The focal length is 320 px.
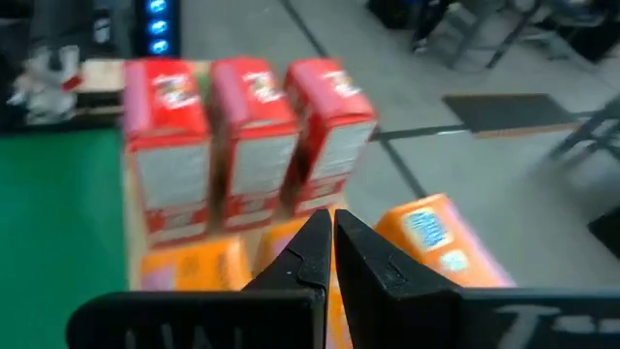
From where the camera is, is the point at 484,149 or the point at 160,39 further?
the point at 484,149

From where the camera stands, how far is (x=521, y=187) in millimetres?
1949

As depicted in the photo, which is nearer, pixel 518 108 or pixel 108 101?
pixel 108 101

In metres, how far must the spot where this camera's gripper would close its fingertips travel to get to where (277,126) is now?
0.096

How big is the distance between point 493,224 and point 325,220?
6.198ft

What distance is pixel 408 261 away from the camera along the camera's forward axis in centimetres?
7.0

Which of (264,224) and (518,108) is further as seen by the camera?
(518,108)

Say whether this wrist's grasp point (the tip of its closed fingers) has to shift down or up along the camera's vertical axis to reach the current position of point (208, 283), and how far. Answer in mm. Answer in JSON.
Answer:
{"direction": "down", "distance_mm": 23}

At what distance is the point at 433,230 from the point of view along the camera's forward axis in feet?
0.534

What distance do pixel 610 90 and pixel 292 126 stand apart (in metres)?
4.724

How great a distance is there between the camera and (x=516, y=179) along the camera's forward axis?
78.26 inches

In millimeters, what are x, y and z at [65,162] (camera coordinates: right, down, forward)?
(-337, -15, 433)

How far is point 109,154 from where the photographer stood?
458mm

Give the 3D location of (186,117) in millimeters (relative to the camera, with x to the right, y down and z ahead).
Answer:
(-67, -30, 173)

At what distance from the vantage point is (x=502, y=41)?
3.273 metres

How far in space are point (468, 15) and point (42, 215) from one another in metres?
3.542

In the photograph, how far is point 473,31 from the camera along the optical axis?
2759 mm

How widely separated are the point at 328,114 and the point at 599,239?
235.1cm

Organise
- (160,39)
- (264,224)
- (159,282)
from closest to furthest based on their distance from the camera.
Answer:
(159,282) → (264,224) → (160,39)

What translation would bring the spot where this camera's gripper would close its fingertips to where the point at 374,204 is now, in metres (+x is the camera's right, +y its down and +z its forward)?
(0.320, 0.135, 1.462)

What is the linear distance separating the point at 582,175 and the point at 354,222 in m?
2.853

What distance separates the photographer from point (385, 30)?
307.0 centimetres

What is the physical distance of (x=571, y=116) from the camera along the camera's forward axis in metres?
2.786

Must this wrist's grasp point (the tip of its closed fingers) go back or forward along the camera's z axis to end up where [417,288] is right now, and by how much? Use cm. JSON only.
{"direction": "back", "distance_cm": 5.1}

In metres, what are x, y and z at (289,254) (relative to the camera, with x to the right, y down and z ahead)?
(-0.004, 0.019, 0.072)

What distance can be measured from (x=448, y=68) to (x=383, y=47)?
622 mm

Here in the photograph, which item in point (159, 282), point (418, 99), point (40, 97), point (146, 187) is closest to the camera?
point (159, 282)
